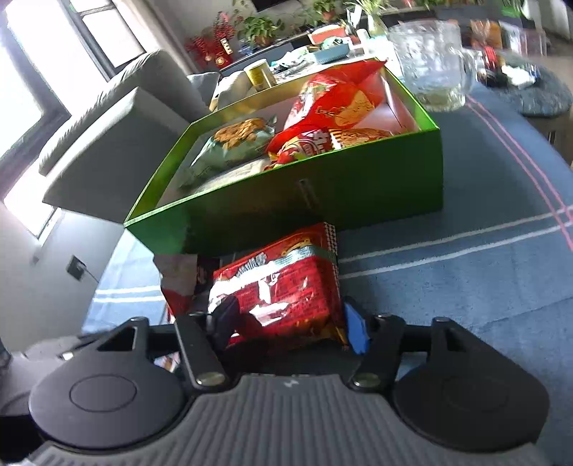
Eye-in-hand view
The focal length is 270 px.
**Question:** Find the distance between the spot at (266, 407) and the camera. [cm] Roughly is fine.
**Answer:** 5

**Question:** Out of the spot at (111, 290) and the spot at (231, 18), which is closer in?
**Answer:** spot at (111, 290)

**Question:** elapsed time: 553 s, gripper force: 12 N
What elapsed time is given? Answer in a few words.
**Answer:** 553 s

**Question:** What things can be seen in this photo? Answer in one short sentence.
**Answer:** A green box holding packaged items, a shiny red packet, a clear glass mug, some plants and a black gripper are in view.

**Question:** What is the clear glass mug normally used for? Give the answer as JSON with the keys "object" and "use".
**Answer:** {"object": "clear glass mug", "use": "holding drinks"}

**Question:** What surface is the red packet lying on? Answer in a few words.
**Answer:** A blue cloth with pale stripes

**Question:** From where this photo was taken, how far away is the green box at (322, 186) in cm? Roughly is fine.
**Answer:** 17

